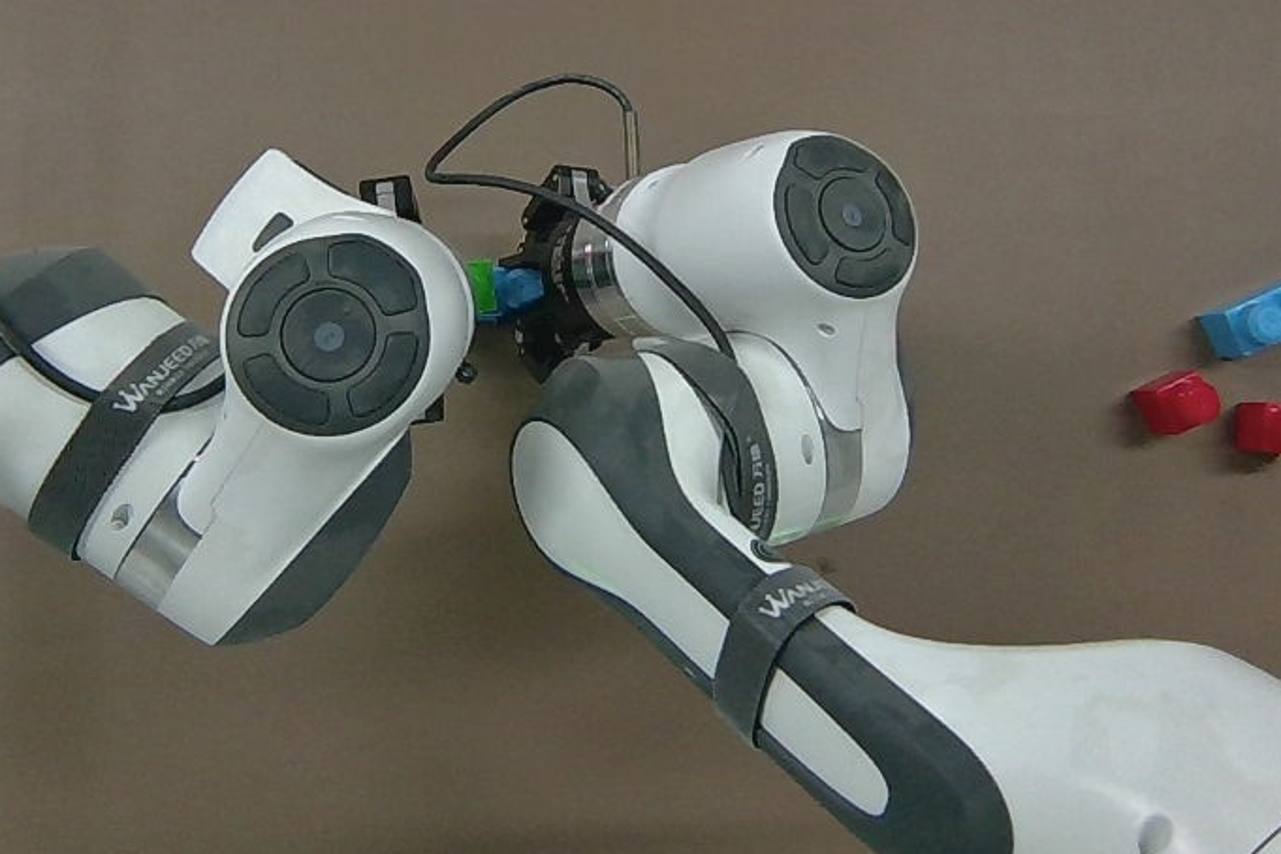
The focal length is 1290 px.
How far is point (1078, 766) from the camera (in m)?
0.388
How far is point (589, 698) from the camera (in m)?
0.823
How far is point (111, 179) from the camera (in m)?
0.862
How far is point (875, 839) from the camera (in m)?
0.419
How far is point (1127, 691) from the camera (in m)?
0.401
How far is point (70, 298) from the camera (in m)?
0.478
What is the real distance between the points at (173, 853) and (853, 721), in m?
0.576
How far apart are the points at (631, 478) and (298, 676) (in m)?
0.433
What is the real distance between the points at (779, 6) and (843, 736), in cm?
56.0
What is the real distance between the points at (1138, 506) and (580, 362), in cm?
49.2
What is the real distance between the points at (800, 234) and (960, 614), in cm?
43.9
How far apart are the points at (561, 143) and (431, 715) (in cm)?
38.1
